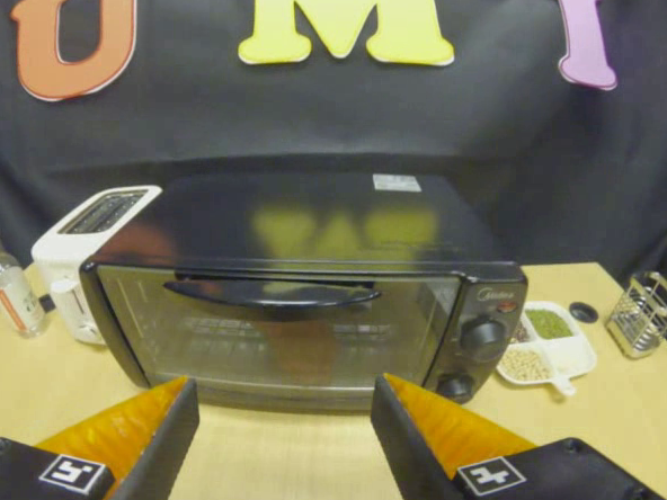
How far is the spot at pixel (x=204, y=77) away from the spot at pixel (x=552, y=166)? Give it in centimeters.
65.5cm.
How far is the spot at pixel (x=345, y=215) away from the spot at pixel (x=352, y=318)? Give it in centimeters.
10.3cm.
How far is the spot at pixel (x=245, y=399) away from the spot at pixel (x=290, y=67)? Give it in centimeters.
53.4cm.
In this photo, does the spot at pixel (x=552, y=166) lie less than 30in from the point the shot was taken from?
Yes.
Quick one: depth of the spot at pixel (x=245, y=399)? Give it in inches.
12.3in.
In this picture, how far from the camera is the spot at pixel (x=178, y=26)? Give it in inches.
17.5in.
